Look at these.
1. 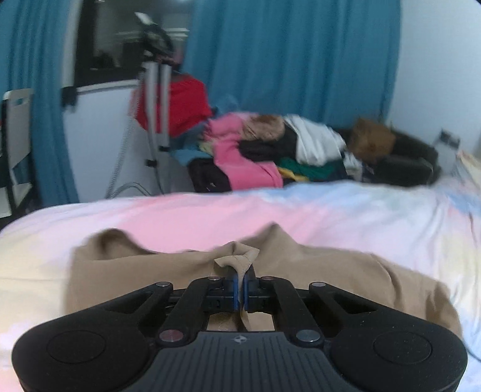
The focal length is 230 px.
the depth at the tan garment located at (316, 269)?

25.7cm

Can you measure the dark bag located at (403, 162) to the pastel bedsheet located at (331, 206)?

84.8cm

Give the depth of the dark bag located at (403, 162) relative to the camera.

96.0cm

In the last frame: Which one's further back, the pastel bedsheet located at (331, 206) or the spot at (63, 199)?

the spot at (63, 199)

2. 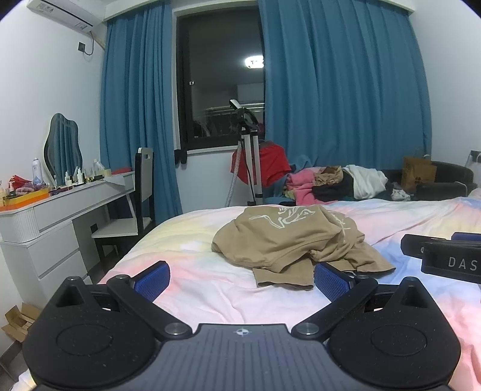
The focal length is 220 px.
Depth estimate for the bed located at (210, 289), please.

38.1cm

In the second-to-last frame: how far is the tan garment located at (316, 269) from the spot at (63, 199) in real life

157.0cm

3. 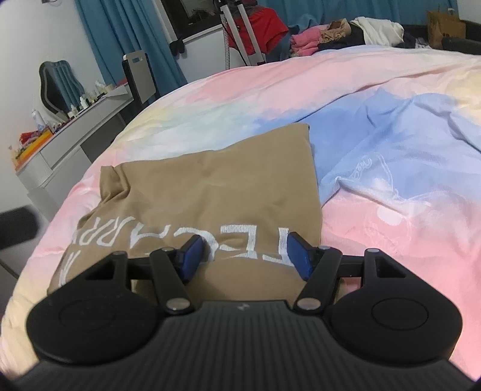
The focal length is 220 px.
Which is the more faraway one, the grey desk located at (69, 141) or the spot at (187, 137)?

the grey desk located at (69, 141)

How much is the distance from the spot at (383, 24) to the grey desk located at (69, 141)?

180.0cm

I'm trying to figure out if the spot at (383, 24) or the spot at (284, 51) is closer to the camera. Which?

the spot at (383, 24)

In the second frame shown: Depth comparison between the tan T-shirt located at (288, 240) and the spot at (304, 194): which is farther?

the spot at (304, 194)

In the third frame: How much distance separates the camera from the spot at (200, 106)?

48.3cm

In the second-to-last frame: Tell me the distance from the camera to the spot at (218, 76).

175.2cm

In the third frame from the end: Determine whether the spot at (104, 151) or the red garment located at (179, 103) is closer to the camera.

the red garment located at (179, 103)

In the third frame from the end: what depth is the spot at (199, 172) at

109.3cm

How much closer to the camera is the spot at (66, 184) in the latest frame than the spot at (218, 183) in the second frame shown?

91.6cm

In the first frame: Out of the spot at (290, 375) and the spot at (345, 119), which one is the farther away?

the spot at (345, 119)

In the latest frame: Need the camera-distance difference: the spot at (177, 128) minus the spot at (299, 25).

-72.4cm

